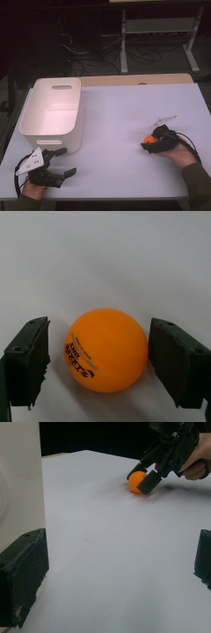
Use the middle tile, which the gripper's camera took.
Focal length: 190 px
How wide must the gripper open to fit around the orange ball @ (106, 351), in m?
0.036m.
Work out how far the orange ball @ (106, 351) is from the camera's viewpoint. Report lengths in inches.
3.0in.
